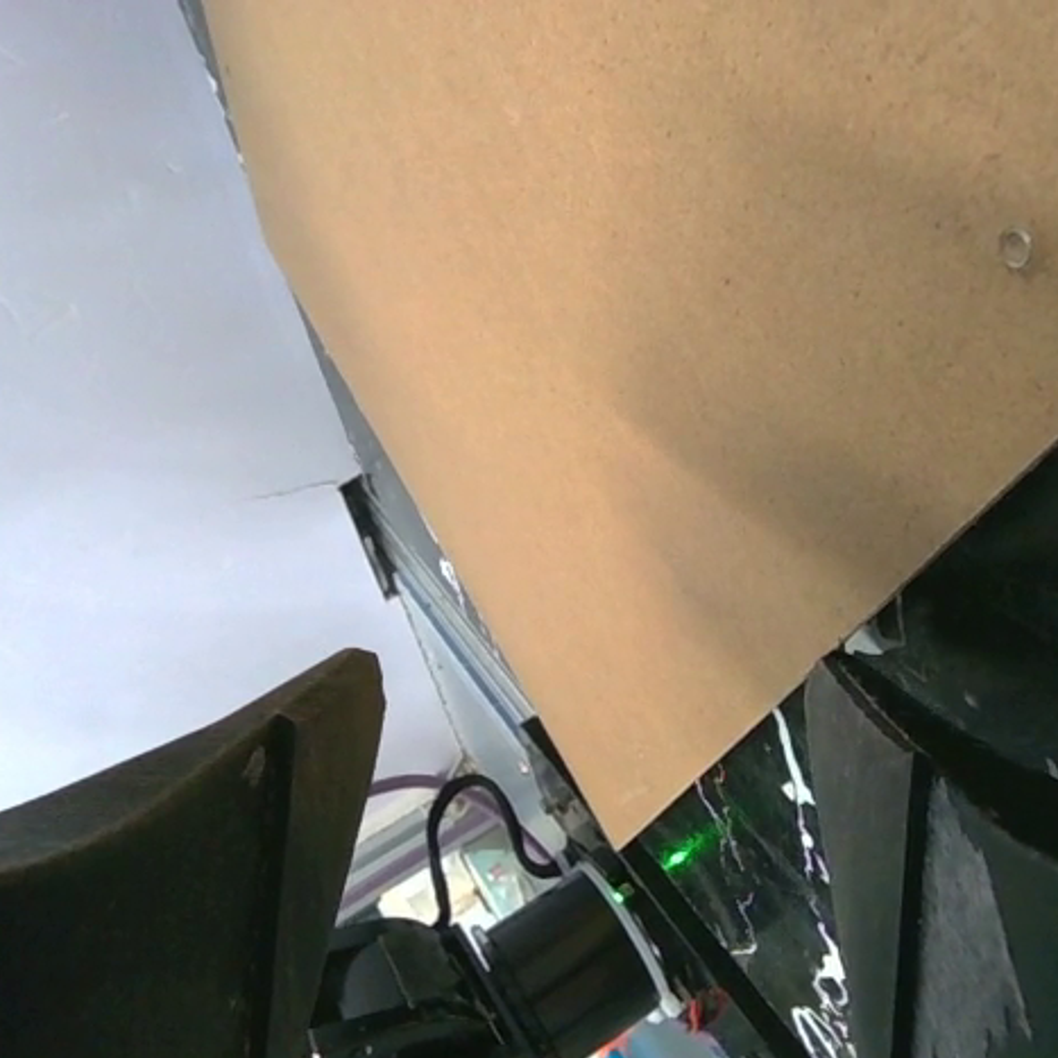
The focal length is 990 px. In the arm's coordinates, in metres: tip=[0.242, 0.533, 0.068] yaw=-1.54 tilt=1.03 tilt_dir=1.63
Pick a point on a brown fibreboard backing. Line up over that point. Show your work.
Brown fibreboard backing: pixel (640, 216)
Going straight down, the gripper lands at: (795, 562)
Error right in the image ≈ -0.045 m
Error up in the image ≈ 0.039 m
Image right, in the arm's axes = (cos(yaw), sin(yaw)) = (cos(-1.54), sin(-1.54)) = (0.031, -1.000)
Image up, in the arm's axes = (-sin(yaw), cos(yaw)) = (1.000, 0.031)
Move = error right × image right + error up × image up = -0.045 × (0.031, -1.000) + 0.039 × (1.000, 0.031) = (0.038, 0.046) m
New position = tip + move = (0.242, 0.533) + (0.038, 0.046) = (0.280, 0.579) m
Length of the move = √(0.038² + 0.046²) = 0.060 m
Lined up before moving (within 0.02 m)? 0.060 ≥ 0.02, so no
